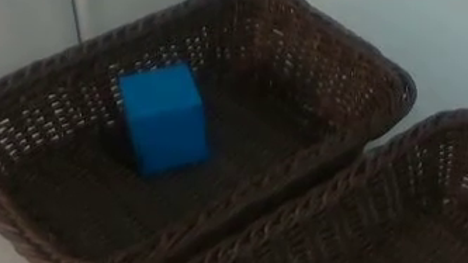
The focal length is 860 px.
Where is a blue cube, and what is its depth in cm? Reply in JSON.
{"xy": [160, 99], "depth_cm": 57.6}
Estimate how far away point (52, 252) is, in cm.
48.4
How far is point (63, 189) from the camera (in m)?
0.594
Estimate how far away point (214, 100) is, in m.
0.659
